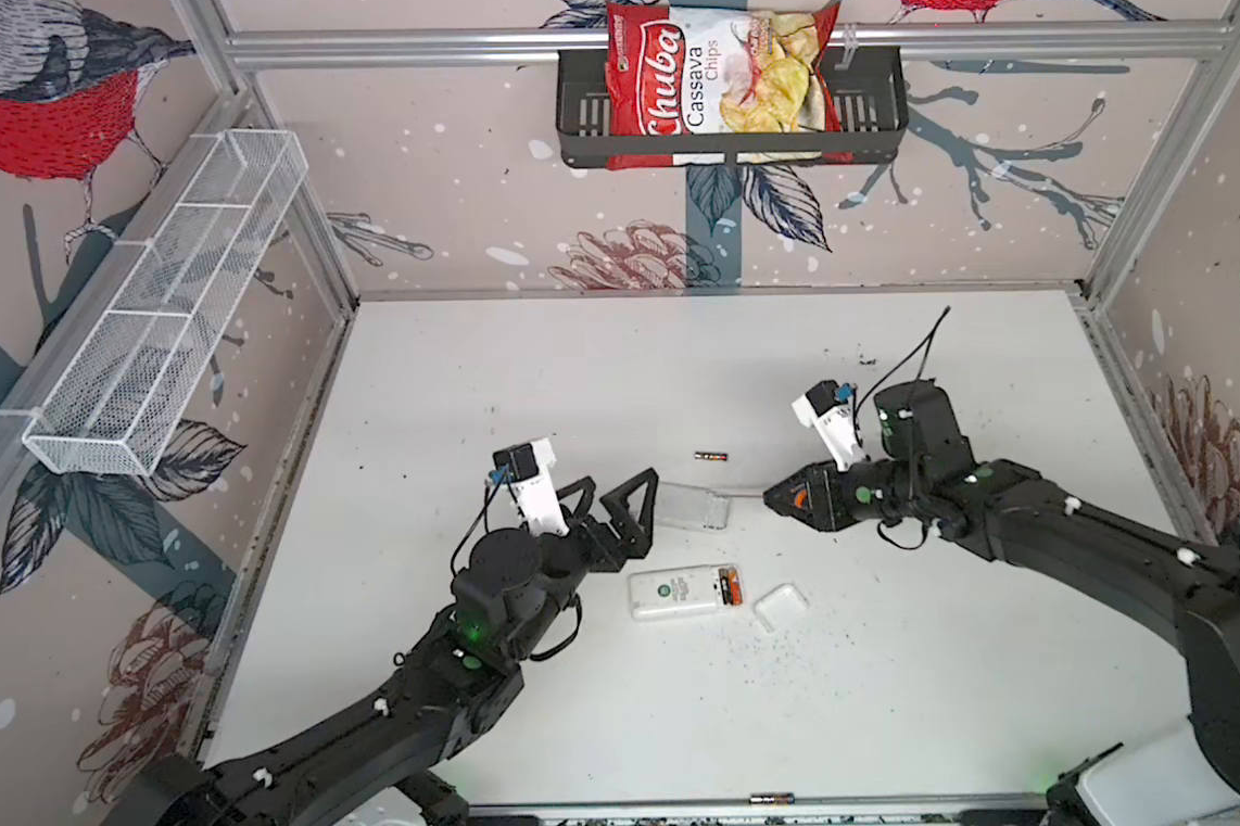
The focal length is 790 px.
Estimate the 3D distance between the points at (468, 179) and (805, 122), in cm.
50.8
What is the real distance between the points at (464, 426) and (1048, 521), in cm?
75.7
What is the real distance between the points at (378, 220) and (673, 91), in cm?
54.0
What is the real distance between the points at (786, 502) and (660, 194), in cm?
51.9
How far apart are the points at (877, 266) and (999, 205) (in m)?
0.197
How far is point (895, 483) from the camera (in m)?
0.745
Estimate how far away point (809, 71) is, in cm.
86.6
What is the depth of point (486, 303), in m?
1.241
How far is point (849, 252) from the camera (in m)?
1.230
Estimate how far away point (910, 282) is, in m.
1.288
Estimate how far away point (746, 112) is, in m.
0.897
